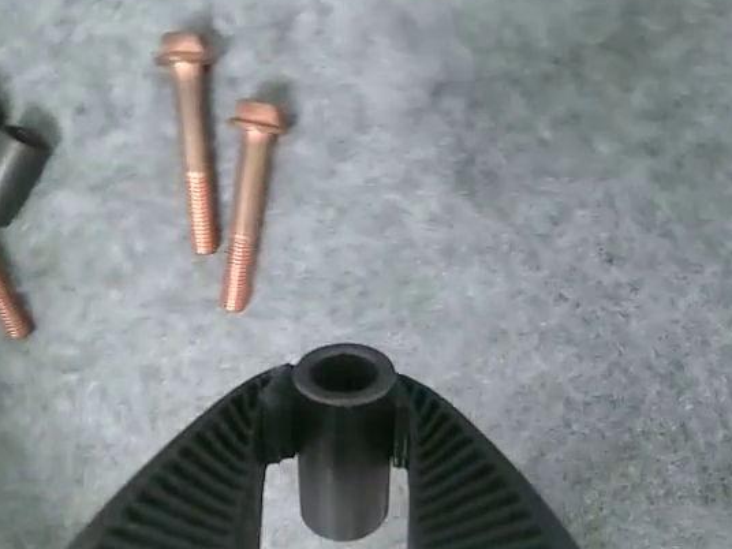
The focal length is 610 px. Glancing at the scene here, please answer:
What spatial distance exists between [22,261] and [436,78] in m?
0.17

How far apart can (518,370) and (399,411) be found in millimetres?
115

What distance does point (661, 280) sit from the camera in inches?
8.25

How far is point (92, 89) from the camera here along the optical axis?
230mm

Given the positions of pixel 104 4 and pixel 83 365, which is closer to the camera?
pixel 104 4

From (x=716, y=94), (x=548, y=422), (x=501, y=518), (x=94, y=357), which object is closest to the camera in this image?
(x=501, y=518)

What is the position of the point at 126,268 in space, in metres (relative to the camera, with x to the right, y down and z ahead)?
(-0.091, -0.002, 0.238)

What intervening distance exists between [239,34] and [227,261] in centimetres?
8.0

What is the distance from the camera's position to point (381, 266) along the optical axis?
0.22m

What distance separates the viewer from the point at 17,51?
0.762 ft

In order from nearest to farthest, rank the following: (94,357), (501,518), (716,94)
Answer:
(501,518) < (716,94) < (94,357)

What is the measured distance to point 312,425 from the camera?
11.3cm

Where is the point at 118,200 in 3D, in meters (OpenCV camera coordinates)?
(-0.093, -0.028, 0.234)

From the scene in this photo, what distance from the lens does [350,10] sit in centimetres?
21.2

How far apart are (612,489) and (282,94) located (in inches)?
7.29

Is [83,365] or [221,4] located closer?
[221,4]

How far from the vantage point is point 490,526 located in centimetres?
8.6

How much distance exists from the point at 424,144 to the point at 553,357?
0.09 metres

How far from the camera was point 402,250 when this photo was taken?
22.1 cm

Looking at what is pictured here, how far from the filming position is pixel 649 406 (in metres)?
0.22

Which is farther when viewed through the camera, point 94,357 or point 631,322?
point 94,357

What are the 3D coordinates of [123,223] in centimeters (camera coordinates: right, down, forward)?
(-9.1, -1.9, 23.5)

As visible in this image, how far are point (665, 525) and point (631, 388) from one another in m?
0.05
